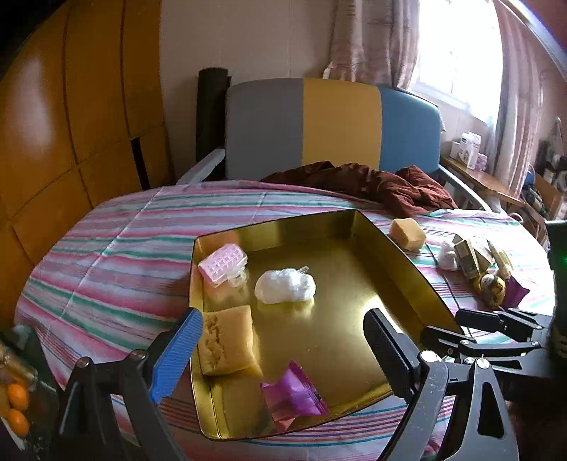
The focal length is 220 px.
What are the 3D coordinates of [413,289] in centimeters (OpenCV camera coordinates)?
(17.7, 5.5, 25.3)

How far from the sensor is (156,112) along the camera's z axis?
0.972 m

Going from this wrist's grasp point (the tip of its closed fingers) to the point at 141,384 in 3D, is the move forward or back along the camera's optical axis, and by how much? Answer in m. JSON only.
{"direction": "back", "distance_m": 0.078}

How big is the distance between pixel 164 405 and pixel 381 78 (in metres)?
1.425

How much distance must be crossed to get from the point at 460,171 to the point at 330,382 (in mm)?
1338

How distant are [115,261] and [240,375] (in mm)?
339

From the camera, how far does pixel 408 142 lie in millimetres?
856

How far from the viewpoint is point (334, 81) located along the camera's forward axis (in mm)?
793

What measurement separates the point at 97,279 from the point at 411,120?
4.334 ft

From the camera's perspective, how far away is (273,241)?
35.7 cm

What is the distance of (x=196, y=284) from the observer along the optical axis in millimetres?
263

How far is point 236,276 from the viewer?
0.298 m

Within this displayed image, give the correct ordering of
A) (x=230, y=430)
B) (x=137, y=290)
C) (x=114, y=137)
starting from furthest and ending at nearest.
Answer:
(x=114, y=137), (x=137, y=290), (x=230, y=430)

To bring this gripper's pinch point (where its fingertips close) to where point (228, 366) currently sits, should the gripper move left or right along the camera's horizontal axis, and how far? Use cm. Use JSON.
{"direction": "left", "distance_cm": 5.1}

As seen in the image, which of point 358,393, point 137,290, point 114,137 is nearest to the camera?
point 358,393

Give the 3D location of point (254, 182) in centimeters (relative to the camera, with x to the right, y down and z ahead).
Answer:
(-7.4, -17.5, 56.0)

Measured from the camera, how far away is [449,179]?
2.692 ft

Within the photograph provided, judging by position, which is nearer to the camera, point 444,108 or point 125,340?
point 125,340

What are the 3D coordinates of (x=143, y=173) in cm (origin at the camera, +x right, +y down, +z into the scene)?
(-77.0, -41.2, 98.1)

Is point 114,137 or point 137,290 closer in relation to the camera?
point 137,290

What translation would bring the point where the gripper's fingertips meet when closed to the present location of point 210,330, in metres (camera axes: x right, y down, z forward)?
(-0.075, 0.052, 0.078)

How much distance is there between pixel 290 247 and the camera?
36.2 cm

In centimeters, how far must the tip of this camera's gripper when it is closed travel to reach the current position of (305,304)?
15.2

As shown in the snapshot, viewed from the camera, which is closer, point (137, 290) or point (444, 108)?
point (137, 290)

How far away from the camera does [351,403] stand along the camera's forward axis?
0.174 m

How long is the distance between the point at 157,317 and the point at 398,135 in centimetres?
114.6

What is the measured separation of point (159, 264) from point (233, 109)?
883mm
